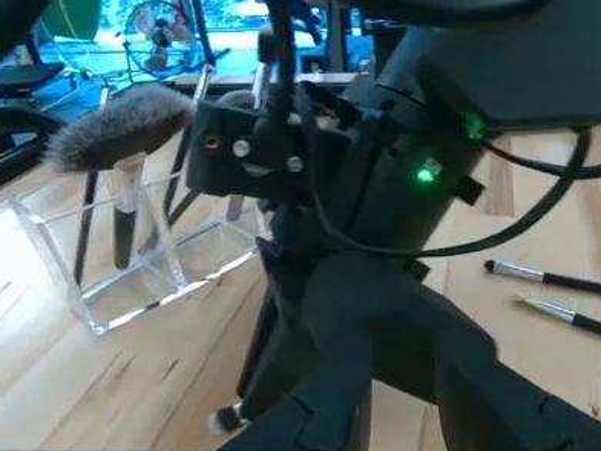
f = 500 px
(1) Which way must the camera pan, left or right, for the silver ferrule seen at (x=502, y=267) to leave the frame without ever passing the middle?
Options: left | right
Solution: left
(2) If this image were split down the middle into two tiles, which tile would hold the silver ferrule, right or left?
Options: right | left
Solution: right
